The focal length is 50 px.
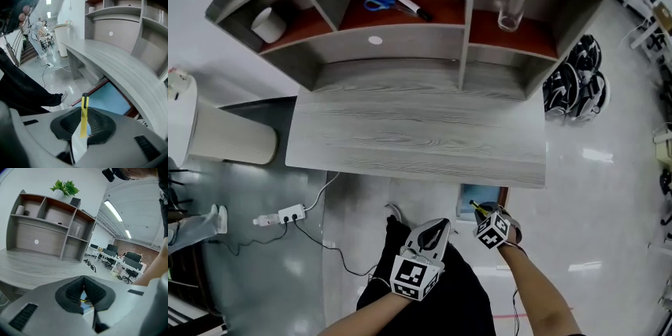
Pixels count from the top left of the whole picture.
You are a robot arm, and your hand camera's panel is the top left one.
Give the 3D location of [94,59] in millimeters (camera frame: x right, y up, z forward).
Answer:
(34, 79, 149)

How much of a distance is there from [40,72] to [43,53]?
5.218ft

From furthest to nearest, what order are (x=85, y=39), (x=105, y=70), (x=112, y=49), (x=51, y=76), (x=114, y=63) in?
(x=51, y=76) → (x=85, y=39) → (x=112, y=49) → (x=114, y=63) → (x=105, y=70)

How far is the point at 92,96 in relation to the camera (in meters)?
0.213

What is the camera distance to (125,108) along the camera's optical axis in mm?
154

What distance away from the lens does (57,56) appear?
1.187 metres

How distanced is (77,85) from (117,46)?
808mm

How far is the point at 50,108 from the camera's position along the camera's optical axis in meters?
0.668

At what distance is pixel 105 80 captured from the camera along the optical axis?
193 mm

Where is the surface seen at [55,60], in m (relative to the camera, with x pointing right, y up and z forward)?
(-0.674, 0.558, 1.028)

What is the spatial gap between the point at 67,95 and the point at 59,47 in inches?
43.90

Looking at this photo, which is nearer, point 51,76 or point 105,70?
point 105,70

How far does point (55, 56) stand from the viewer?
1187mm

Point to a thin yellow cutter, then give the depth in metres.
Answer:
(84,116), 0.115 metres

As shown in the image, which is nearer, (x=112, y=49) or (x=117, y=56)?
(x=117, y=56)

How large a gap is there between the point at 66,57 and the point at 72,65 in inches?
20.83

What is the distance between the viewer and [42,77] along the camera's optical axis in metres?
0.744

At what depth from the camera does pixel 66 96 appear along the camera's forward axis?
0.782 m
